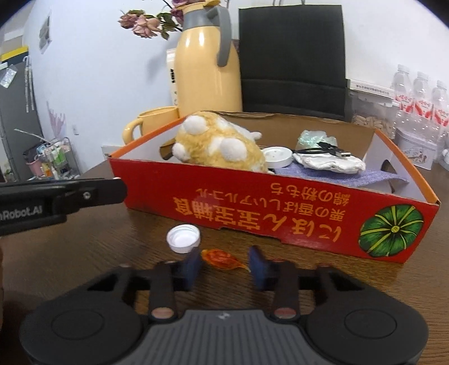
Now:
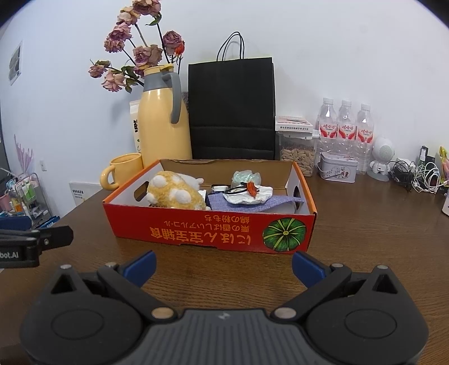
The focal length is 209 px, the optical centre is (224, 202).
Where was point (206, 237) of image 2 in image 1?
[266, 221]
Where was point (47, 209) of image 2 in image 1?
[79, 174]
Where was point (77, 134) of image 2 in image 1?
[110, 94]
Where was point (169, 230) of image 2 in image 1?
[204, 205]
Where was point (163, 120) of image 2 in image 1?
[207, 64]
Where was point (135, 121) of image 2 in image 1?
[172, 70]
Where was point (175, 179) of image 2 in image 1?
[221, 123]
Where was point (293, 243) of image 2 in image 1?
[398, 245]
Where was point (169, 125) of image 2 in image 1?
[215, 69]
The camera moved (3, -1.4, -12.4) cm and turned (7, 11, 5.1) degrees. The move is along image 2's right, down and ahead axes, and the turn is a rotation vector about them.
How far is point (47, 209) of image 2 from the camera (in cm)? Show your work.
Same point in image 1: (79, 174)
Lens distortion: too large to triangulate
Depth by eye ≈ 132.5 cm
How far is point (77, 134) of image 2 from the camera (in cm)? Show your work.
Same point in image 1: (110, 94)
Lens distortion: too large to triangulate
Depth by eye ≈ 88.9 cm
